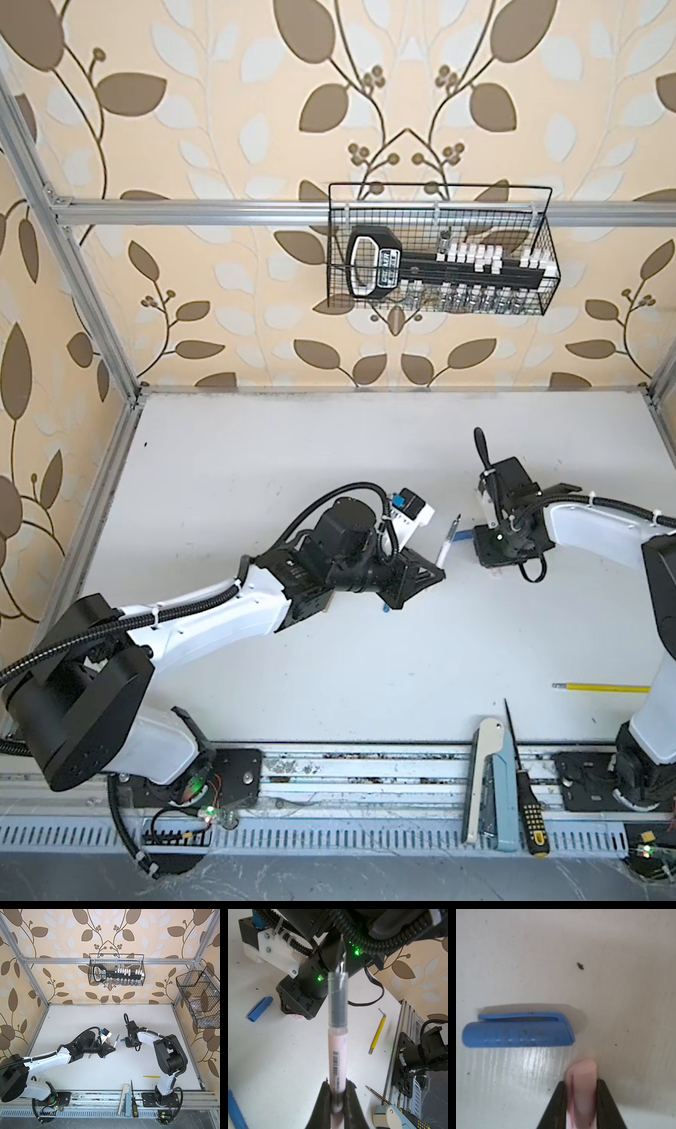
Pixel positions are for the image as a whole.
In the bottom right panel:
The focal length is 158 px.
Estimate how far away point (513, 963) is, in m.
0.083
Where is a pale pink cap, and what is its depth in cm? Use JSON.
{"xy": [583, 1070], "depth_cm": 9.2}
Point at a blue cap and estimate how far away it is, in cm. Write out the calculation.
Position in the image: (518, 1034)
Edge pixels: (462, 1030), (572, 1029)
Size in the image = sqrt((572 - 462)^2 + (1030 - 1029)^2) = 110 px
True size ≈ 5.6 cm
Distance from the camera = focal length * true size / size in the image = 158 * 5.6 / 110 = 8.0 cm
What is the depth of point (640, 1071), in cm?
9.4
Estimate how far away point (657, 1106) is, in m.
0.098
